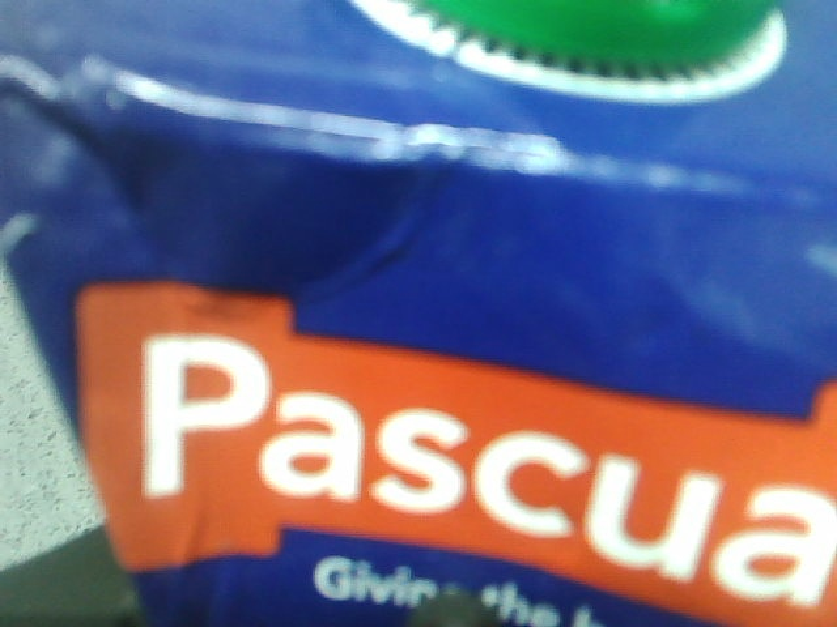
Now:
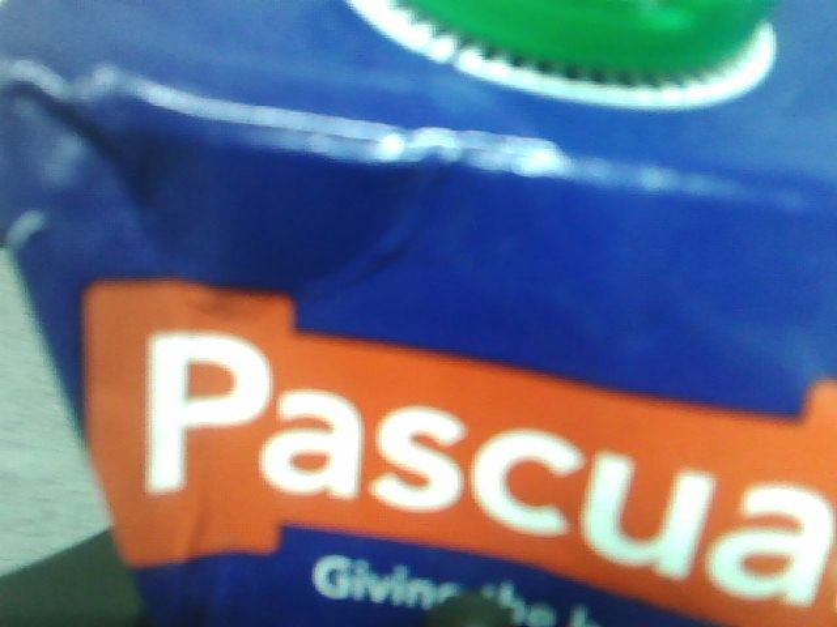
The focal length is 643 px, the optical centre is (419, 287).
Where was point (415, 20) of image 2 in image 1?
moved
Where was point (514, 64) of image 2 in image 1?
moved
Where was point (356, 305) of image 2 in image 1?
moved
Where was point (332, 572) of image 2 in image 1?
moved
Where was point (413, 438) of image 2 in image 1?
moved
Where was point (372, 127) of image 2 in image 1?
moved
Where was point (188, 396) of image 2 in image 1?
moved
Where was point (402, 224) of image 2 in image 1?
moved
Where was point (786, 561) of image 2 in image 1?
moved
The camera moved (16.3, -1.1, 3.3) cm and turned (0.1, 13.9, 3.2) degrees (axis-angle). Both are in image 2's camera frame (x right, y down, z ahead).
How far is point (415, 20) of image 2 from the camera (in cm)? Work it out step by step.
Same point in image 1: it moved, so can't triangulate
Depth ≈ 3.5 cm
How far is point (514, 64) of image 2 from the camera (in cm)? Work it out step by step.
Same point in image 1: it moved, so can't triangulate
Depth ≈ 3.4 cm
